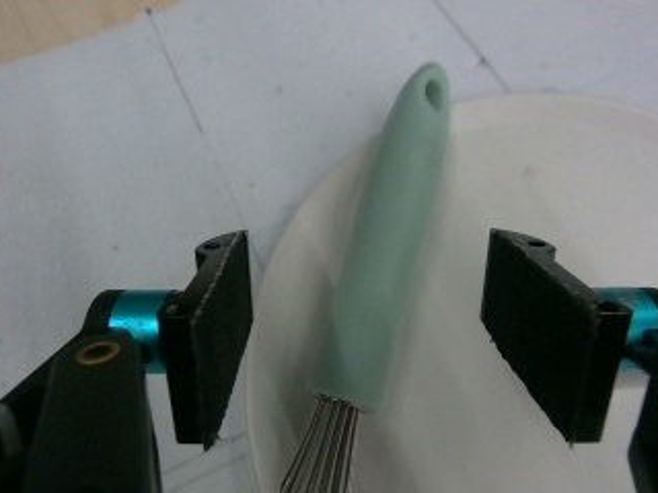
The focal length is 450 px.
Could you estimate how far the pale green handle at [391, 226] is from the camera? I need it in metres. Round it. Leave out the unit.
0.14

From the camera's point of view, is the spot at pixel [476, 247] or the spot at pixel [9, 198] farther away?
spot at pixel [9, 198]

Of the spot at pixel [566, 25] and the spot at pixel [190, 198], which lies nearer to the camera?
spot at pixel [190, 198]

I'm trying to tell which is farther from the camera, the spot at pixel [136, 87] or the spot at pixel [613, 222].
spot at pixel [136, 87]

